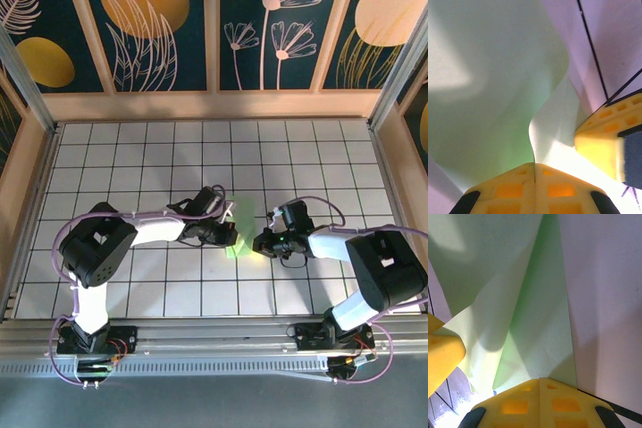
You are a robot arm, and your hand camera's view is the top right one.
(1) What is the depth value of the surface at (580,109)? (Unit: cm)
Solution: 13.9 cm
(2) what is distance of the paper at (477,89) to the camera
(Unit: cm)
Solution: 9.2 cm
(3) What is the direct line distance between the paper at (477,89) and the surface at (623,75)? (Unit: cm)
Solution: 14.3 cm
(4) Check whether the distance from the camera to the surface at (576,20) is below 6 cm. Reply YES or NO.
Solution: NO
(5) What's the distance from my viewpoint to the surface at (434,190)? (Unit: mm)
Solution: 82 mm
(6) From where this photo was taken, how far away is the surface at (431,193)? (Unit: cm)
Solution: 8.2 cm
